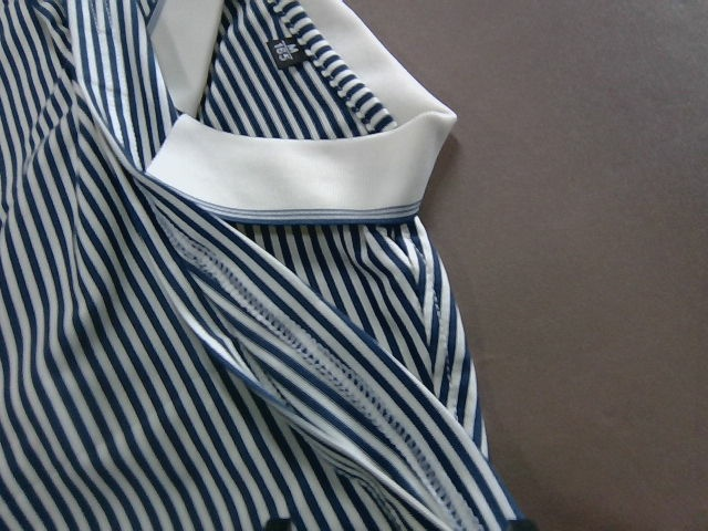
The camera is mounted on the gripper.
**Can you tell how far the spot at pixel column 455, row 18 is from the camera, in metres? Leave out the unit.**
0.225

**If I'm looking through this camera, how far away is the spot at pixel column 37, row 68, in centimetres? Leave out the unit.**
25.4

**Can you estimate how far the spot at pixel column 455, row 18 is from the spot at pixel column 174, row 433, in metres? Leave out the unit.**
0.205

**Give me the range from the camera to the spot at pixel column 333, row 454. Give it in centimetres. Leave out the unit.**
16.7

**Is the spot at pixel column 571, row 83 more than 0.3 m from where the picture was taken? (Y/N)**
N.

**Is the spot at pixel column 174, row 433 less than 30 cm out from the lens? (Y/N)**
Y.

